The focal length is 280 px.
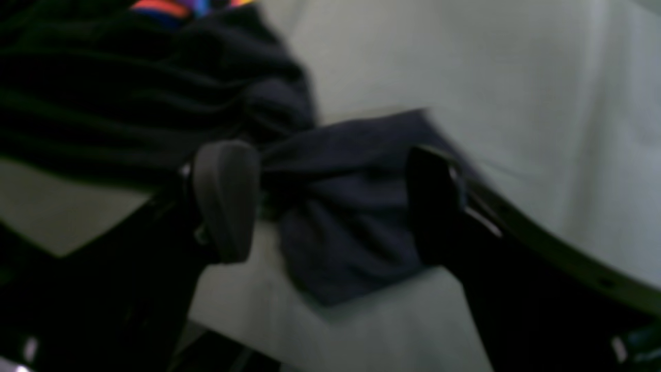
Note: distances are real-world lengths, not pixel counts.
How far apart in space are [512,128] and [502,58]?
6.0cm

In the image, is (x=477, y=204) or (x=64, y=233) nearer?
(x=477, y=204)

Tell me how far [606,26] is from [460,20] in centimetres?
12.6

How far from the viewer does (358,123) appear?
210mm

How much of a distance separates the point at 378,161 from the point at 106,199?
0.195 meters

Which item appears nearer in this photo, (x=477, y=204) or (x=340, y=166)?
(x=477, y=204)

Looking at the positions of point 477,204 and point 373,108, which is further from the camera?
point 373,108

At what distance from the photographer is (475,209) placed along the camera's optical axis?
0.238 feet

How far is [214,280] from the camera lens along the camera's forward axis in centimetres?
19.0

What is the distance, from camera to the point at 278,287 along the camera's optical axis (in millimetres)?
191

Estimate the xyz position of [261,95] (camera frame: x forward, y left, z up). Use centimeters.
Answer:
(20.2, 5.0, 6.5)

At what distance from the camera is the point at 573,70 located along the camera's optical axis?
0.742 feet

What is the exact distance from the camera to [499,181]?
21.1cm

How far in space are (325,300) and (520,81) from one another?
0.743ft

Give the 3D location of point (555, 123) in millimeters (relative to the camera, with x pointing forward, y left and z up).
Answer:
(218, -174, 49)

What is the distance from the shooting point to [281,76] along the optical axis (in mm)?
217

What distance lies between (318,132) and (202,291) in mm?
135

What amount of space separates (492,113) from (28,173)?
34.8 centimetres

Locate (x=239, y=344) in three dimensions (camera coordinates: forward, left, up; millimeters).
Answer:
(183, 60, -103)

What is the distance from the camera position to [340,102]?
0.713 ft

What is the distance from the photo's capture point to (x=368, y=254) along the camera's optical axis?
19.6 cm
